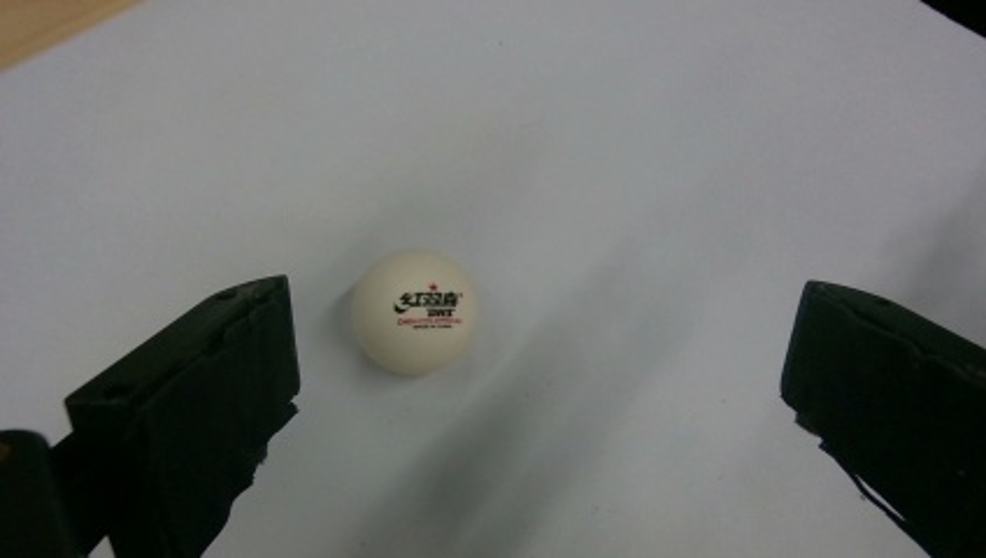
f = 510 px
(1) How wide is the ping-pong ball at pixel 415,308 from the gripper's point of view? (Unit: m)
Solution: It's about 0.036 m across.
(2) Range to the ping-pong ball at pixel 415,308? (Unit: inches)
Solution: The depth is 5.6 in.
